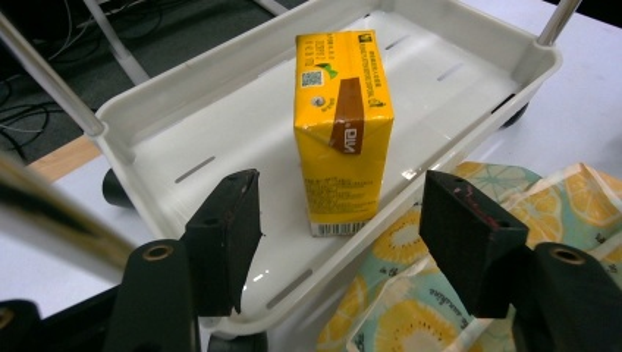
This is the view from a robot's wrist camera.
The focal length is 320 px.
In the actual world, the yellow juice carton near (x=341, y=110) is how far from pixel (x=11, y=134)?
1.637 meters
In this picture, how far from the camera is the yellow juice carton near (x=341, y=110)?
0.128 meters
Need depth of pixel (x=322, y=129) from the camera.
0.128 meters
Please report the distance between the lens and pixel (x=283, y=87).
0.293 meters
How much distance separates the camera from pixel (x=512, y=167)?
0.209 meters
Pixel (x=244, y=191) is how far from the camera?
0.088 meters
Depth estimate for pixel (x=72, y=236), please.
0.068 meters
Is the camera more than 3 meters away from pixel (x=11, y=134)?
nope
